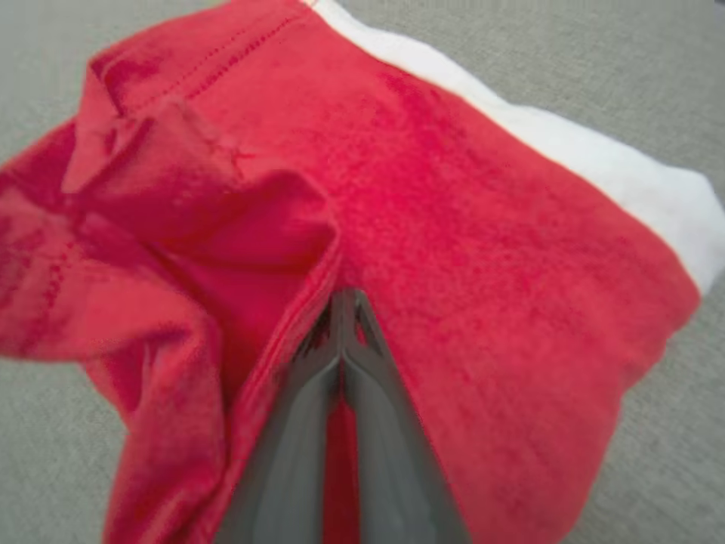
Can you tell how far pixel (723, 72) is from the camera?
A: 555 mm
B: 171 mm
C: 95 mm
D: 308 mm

B

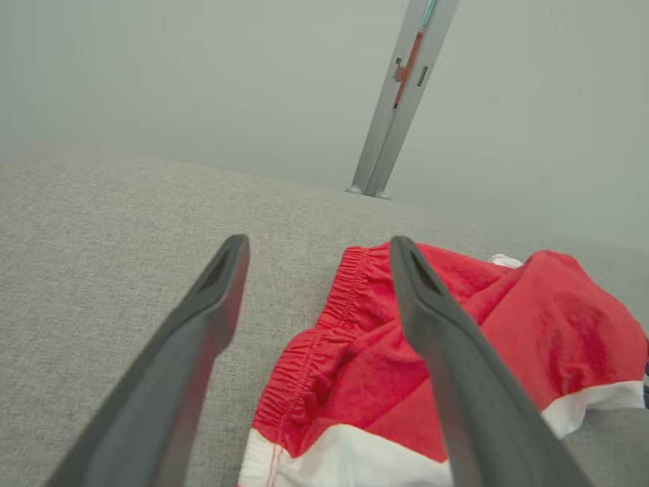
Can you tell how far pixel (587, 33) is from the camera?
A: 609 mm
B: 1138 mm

A

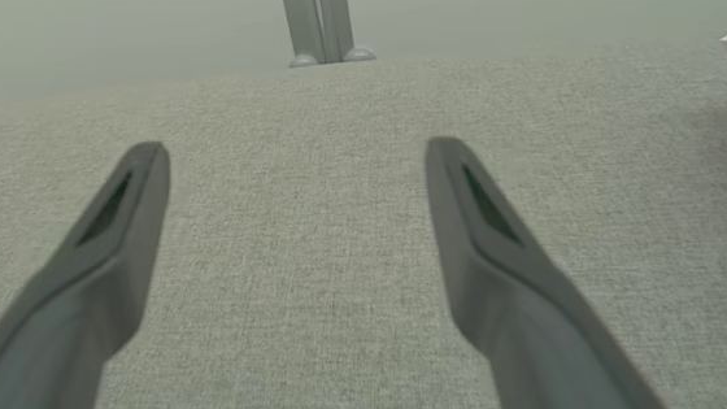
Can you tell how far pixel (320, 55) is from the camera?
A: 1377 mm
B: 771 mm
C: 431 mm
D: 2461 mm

B

